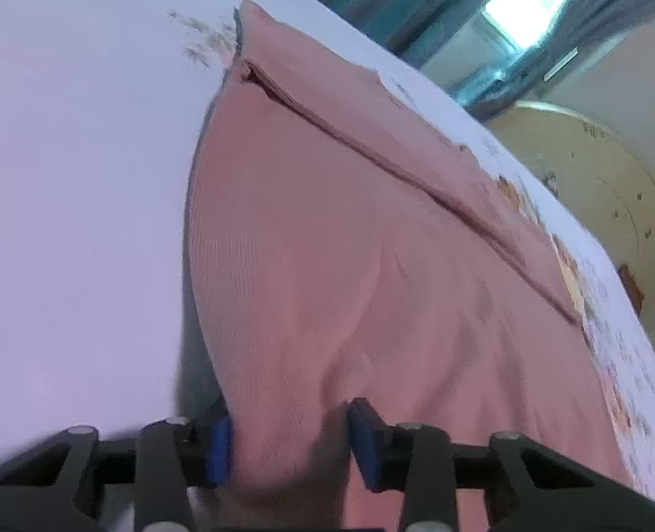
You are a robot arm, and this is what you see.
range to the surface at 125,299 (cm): 15
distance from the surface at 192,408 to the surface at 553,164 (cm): 196
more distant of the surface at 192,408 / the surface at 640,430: surface at 640,430
